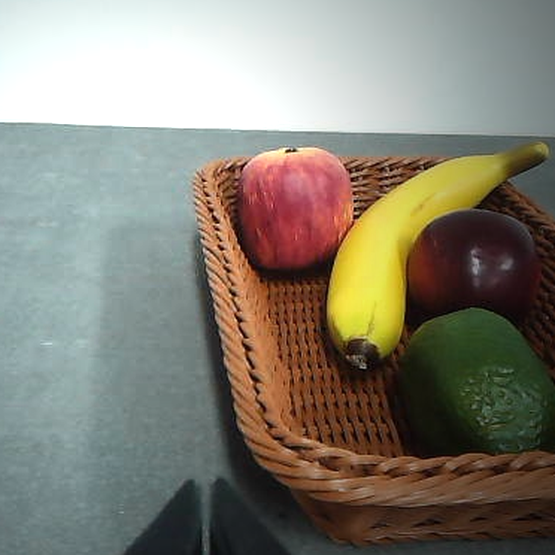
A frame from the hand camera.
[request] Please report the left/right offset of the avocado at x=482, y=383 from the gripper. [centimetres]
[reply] right: 10.1
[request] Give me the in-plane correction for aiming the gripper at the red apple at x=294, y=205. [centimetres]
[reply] right: 4.8 and up: 0.8
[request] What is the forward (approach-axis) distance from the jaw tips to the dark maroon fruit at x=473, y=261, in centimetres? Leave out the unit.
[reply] 21.4
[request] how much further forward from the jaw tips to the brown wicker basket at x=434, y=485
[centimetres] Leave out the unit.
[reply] 7.2
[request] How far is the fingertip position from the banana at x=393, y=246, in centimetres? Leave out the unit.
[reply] 26.8
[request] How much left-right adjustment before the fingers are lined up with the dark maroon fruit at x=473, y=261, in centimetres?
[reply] right: 12.7
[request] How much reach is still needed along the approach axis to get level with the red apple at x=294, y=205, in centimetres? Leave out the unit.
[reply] 26.9
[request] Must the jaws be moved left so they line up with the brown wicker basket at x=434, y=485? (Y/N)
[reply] N
